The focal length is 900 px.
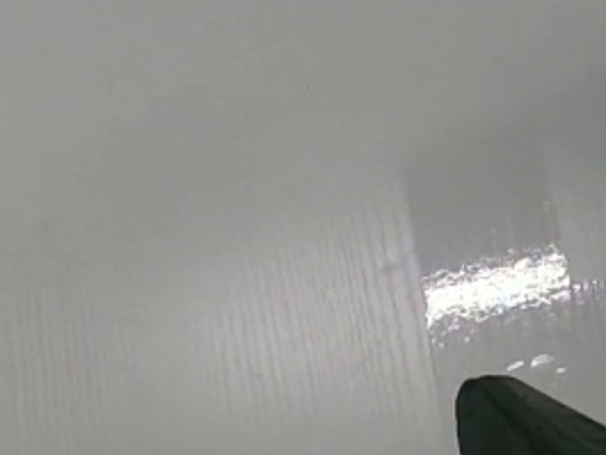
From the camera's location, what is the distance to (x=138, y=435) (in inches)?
14.23

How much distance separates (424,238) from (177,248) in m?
0.101

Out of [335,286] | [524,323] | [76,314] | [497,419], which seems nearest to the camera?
[497,419]

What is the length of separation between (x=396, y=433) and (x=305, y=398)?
37 millimetres

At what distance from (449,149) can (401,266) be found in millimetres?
45

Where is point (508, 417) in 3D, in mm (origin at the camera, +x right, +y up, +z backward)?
(29, -27, -128)

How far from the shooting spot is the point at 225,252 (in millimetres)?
357

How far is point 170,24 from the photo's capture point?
1.247 feet

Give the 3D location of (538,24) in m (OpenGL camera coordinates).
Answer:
(0.081, 0.070, -0.326)

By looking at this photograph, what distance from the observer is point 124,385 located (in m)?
0.367

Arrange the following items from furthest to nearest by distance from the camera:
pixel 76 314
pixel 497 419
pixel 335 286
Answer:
pixel 76 314 → pixel 335 286 → pixel 497 419

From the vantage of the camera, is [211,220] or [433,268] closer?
[433,268]

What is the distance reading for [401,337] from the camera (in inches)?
12.91

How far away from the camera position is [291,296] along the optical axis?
0.345 metres

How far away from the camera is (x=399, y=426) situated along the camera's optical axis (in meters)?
0.324

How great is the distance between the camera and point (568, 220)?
313 mm

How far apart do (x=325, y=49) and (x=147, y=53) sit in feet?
0.262

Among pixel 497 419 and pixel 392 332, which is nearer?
pixel 497 419

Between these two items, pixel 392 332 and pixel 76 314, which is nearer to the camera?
pixel 392 332

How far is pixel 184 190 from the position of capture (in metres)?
0.367

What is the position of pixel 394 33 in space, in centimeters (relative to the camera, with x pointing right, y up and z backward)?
(3.4, 7.2, -34.4)

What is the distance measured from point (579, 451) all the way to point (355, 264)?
234mm

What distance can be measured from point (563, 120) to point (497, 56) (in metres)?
0.033
